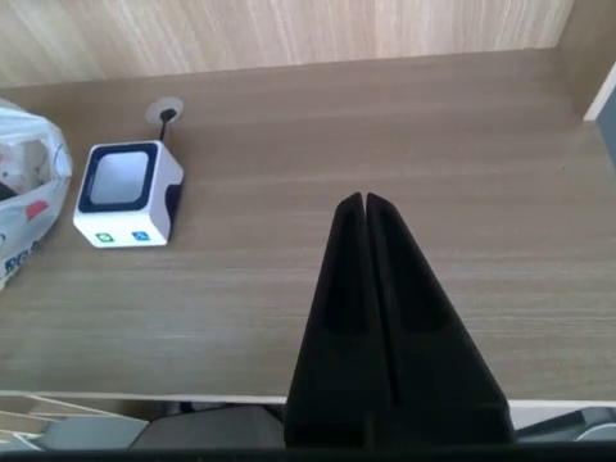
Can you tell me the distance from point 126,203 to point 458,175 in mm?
380

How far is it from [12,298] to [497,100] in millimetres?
635

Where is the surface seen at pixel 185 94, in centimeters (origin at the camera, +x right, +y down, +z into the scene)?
(-17.9, -20.1, 62.1)

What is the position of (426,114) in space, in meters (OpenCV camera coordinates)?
(0.157, -0.153, 0.544)

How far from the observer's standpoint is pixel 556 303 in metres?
0.409

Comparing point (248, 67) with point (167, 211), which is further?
point (248, 67)

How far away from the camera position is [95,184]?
48.2cm

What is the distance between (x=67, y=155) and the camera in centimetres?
55.5

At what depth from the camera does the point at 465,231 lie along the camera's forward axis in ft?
1.493

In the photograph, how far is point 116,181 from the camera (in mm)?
479

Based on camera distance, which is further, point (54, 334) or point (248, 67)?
point (248, 67)

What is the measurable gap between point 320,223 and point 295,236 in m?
0.032

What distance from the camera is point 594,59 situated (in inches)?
18.84

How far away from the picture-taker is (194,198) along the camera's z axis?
0.522m

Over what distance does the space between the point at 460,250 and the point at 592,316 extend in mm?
140

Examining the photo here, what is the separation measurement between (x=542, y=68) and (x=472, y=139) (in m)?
0.159

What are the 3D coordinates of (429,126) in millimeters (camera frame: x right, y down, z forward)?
(157, -135, 534)

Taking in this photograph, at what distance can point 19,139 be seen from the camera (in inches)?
22.64

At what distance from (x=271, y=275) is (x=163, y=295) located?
0.118 metres

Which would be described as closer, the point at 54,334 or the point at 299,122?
the point at 54,334

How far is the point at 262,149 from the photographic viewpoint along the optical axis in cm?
54.9
